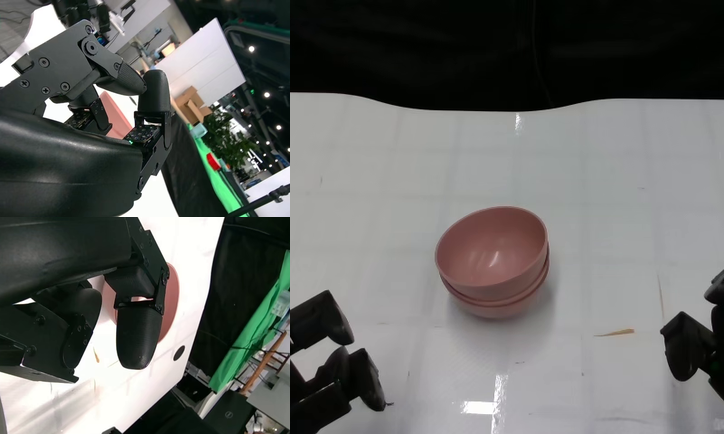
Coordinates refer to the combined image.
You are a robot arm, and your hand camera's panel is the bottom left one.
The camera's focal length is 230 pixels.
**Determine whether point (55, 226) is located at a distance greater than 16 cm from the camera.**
No.

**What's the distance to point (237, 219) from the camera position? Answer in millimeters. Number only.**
828

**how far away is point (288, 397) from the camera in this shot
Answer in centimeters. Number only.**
145.5

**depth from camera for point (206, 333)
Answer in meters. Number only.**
1.107

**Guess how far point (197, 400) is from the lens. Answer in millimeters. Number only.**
1355

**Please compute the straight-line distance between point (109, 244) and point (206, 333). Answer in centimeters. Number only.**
106.8

